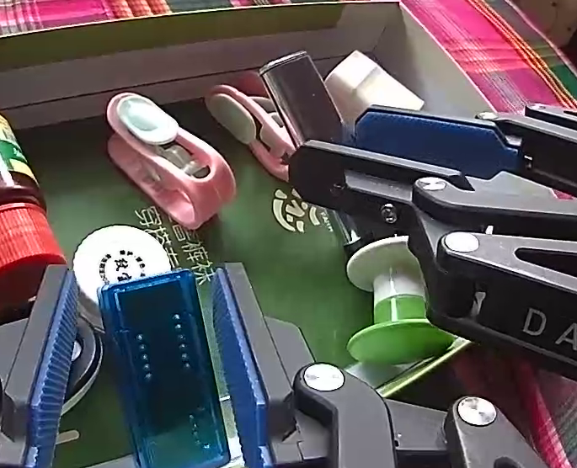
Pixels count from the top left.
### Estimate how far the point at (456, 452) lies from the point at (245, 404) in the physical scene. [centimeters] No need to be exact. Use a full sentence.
From the point at (245, 404) to the point at (456, 452) it is 4 cm.

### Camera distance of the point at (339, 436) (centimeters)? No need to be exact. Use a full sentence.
The point at (339, 436) appears at a camera distance of 7 cm.

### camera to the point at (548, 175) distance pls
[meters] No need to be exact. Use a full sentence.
The point at (548, 175) lies at roughly 0.16 m from the camera.

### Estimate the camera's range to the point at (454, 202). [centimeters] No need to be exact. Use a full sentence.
The depth of the point at (454, 202) is 11 cm.

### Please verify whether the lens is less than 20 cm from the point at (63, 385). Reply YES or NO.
YES

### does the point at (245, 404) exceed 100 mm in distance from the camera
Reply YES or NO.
NO

